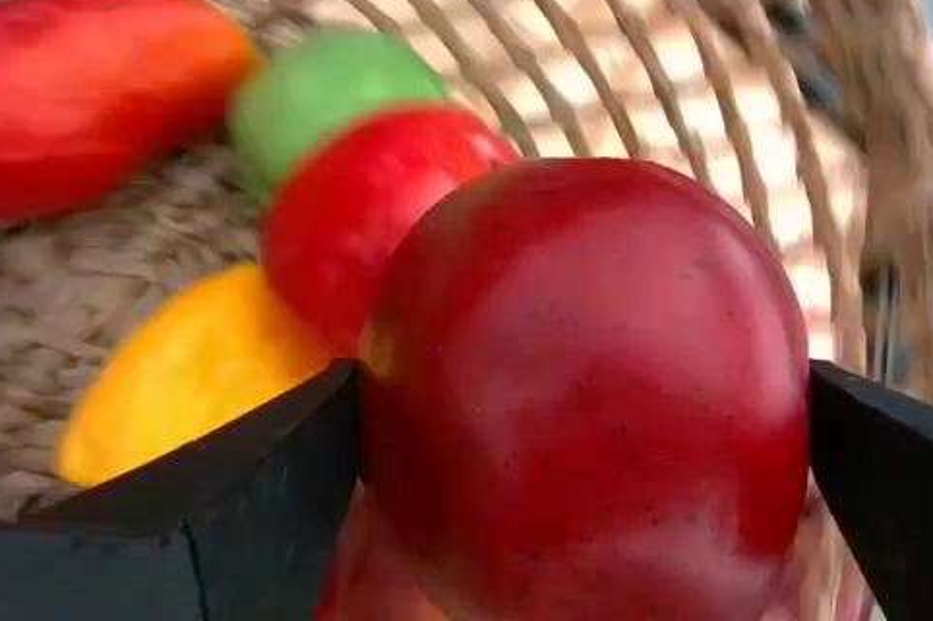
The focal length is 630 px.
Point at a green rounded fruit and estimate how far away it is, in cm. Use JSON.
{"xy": [326, 89], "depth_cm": 20.5}
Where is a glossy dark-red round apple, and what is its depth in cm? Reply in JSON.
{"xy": [585, 389], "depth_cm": 8.1}
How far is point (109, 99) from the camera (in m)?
0.190
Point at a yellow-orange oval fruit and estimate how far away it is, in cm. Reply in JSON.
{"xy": [186, 374], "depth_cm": 17.1}
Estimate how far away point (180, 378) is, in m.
0.171
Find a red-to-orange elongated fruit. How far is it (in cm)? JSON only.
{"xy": [59, 89], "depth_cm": 18.0}
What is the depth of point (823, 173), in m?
0.195
